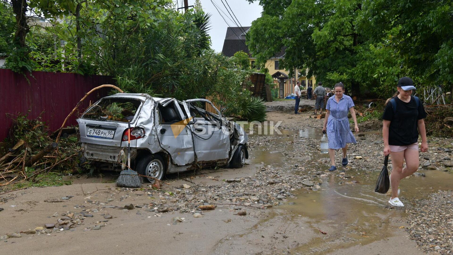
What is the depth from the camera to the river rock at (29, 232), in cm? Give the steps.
Opposite edges: (21, 232), (36, 231)
True size parallel to the image plane: about 17.0 cm
Size in the image = sqrt((36 - 21)^2 + (232 - 231)^2) = 15 px
Focal length: about 410 px
Distance = focal length * true size / size in the image = 410 * 17.0 / 15 = 464.7 cm
